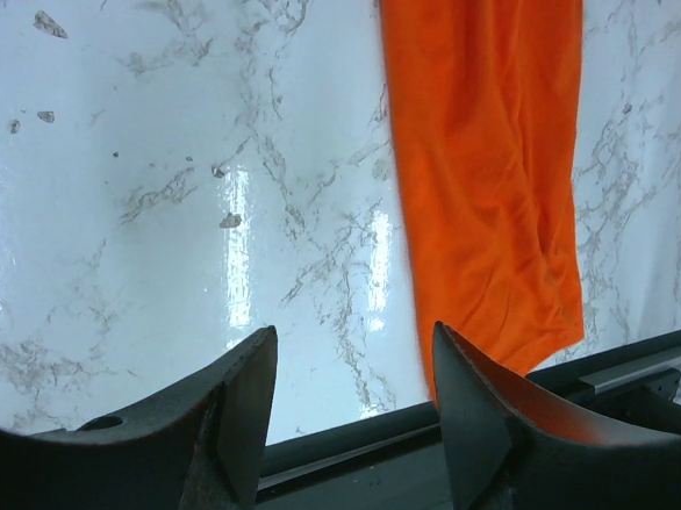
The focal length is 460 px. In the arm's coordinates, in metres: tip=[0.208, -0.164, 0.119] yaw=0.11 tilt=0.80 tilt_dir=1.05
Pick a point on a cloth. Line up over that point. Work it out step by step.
Cloth: pixel (484, 72)
Where the gripper would land: (245, 269)
Gap right in the picture ≈ 0.151 m
Gap up in the picture ≈ 0.106 m
Picture right, in the arm's axes = (cos(yaw), sin(yaw)) = (cos(0.11), sin(0.11)) = (0.994, 0.110)
Picture up, in the arm's axes = (-sin(yaw), cos(yaw)) = (-0.110, 0.994)
Move = gap right × picture right + gap up × picture up = 0.151 × (0.994, 0.110) + 0.106 × (-0.110, 0.994) = (0.138, 0.122) m
New position = tip + move = (0.208, -0.164) + (0.138, 0.122) = (0.346, -0.042) m
Distance to move = √(0.138² + 0.122²) = 0.184 m
Lined up to begin with (within 0.02 m)? 0.184 ≥ 0.02, so no
